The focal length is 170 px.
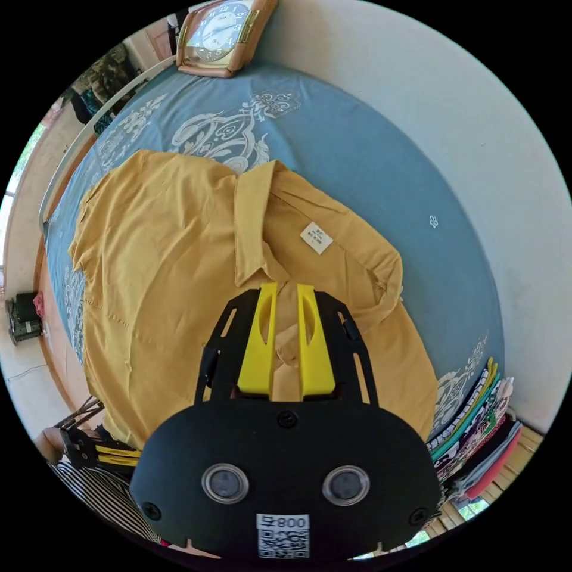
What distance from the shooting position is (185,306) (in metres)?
0.234

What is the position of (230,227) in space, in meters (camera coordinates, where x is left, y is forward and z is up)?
(0.082, 0.224, 0.092)

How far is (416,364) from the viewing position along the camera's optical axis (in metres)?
0.248

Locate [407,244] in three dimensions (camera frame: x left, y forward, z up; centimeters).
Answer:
(-21.6, 24.6, 8.4)

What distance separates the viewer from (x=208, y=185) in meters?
0.208

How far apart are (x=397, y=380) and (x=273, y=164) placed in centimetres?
41.6

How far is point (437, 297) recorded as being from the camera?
253 mm

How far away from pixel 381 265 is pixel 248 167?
26.6cm

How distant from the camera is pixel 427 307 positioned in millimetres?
254

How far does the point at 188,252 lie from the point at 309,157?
25.8 centimetres

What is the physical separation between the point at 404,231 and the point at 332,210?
0.146 m

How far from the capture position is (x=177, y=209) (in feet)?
0.723

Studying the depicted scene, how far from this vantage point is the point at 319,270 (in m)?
0.236

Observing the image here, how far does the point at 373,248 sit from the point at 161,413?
0.526 metres

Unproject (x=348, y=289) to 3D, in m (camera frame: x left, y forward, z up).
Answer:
(-0.093, 0.242, 0.003)

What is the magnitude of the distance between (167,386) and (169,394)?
2.0 centimetres

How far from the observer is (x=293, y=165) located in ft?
0.774

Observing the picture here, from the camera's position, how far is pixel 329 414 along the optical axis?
0.150ft
